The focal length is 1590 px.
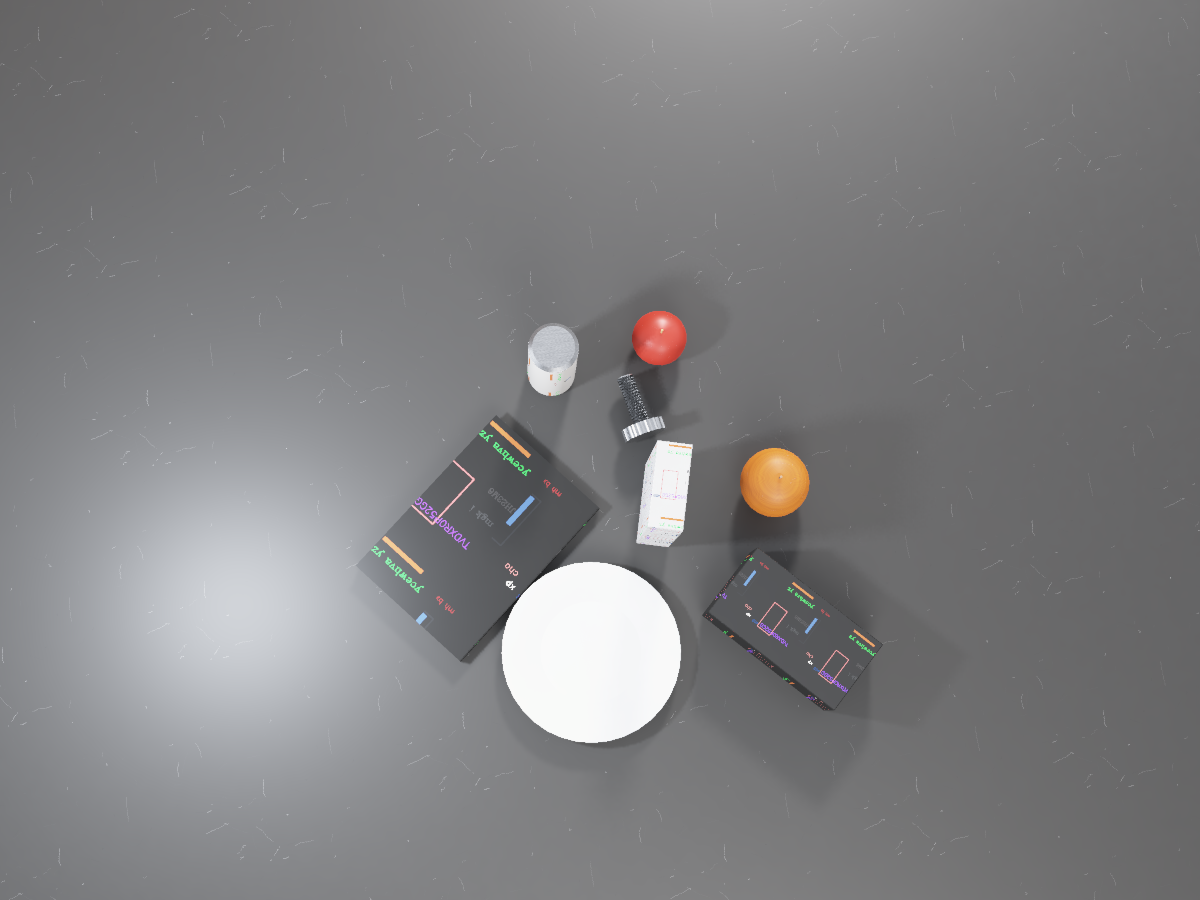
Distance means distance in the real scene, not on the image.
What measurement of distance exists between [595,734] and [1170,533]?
68.7cm

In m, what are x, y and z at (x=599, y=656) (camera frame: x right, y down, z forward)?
(-0.001, 0.225, 1.736)

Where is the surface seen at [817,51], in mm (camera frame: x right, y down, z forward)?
(255, -467, 1865)

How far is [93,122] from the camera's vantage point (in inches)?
71.19

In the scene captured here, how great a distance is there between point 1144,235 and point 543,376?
2.403ft

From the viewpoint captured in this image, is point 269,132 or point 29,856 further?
point 269,132

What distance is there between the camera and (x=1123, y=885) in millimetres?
1728

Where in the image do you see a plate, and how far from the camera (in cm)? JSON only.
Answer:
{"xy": [591, 652], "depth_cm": 173.6}

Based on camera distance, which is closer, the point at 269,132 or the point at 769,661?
the point at 769,661

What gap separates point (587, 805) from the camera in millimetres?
1714

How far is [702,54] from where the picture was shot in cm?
185.7

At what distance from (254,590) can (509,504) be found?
293 millimetres

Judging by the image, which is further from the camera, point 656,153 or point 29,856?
point 656,153

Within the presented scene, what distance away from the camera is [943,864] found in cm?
172.2

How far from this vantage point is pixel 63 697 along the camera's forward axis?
5.594 feet

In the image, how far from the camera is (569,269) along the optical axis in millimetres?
1808

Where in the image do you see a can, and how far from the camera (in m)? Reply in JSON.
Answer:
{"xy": [552, 359], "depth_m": 1.653}

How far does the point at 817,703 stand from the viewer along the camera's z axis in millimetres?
1725

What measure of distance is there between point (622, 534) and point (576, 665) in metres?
0.153
